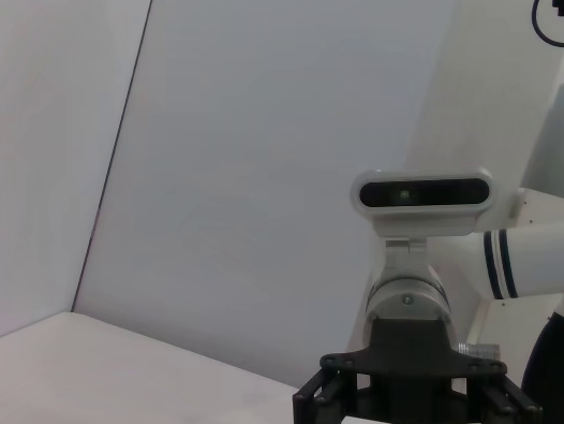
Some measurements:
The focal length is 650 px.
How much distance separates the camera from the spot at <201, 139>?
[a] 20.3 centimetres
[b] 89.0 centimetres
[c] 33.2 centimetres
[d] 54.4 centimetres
b
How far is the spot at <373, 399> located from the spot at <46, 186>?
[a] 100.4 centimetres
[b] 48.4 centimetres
b
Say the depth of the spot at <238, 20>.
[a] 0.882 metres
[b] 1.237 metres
a
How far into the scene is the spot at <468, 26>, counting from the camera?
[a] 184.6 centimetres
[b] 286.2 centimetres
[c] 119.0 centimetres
a
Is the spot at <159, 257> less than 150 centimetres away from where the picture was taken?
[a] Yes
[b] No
a
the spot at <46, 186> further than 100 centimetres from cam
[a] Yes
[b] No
b
